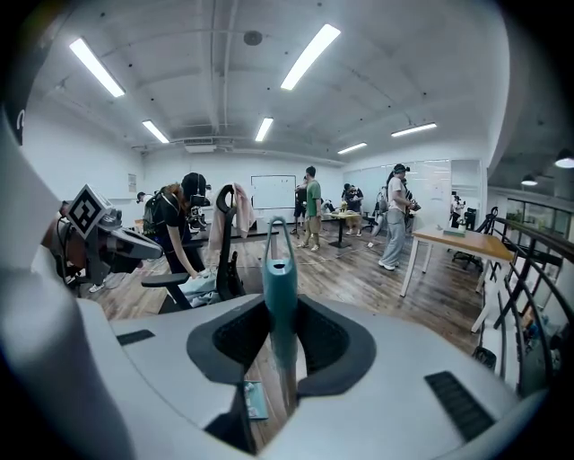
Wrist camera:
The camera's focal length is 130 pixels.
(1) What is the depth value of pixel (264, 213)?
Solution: roughly 4939 millimetres
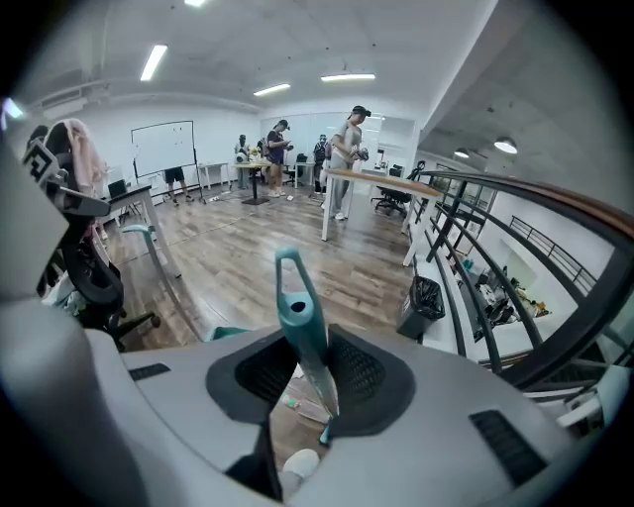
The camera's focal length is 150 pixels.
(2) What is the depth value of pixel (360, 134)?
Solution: roughly 1718 millimetres
